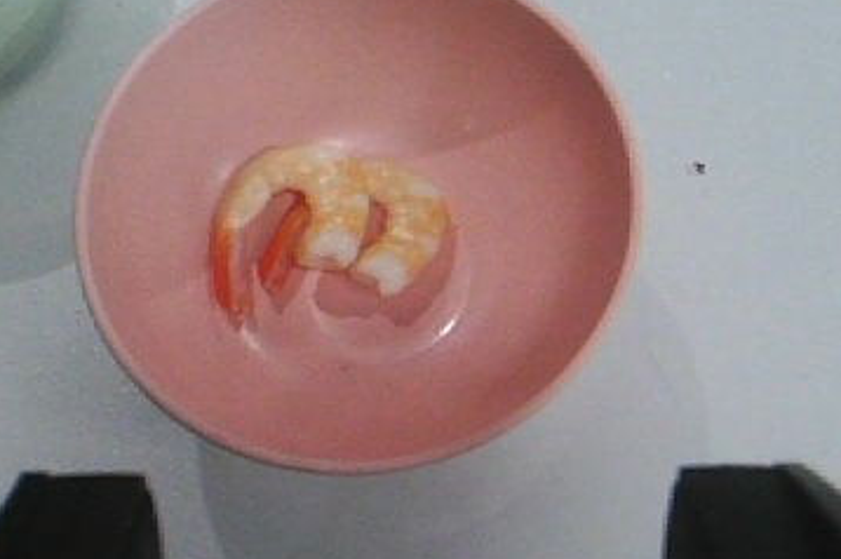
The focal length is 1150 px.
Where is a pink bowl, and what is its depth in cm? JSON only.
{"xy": [412, 59], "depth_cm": 31.7}
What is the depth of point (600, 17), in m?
0.36
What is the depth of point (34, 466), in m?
0.32
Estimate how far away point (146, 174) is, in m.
0.30
